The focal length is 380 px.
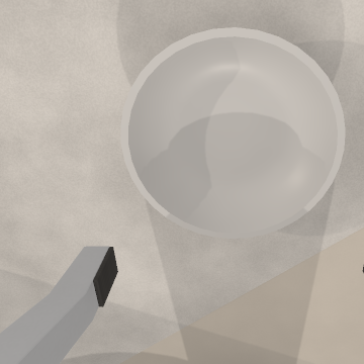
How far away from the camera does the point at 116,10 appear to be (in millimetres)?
153

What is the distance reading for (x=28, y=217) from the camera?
20.4 centimetres

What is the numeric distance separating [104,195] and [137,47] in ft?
0.24

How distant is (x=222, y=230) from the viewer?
17.1 cm

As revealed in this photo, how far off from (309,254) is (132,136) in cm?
11.0

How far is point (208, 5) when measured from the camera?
0.15 meters

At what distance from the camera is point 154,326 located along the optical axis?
0.23m

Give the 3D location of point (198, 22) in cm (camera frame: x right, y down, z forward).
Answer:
(0.7, -6.2, 15.0)

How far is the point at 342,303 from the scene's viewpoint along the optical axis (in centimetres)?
20.7

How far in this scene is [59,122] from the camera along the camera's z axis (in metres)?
0.18

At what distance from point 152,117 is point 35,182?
2.82 inches

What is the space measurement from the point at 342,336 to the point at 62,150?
18.8 centimetres

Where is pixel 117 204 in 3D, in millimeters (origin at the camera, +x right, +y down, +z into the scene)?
(-31, 11, 194)

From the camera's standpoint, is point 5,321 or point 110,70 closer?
point 110,70

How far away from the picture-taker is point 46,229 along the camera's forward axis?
0.678 feet
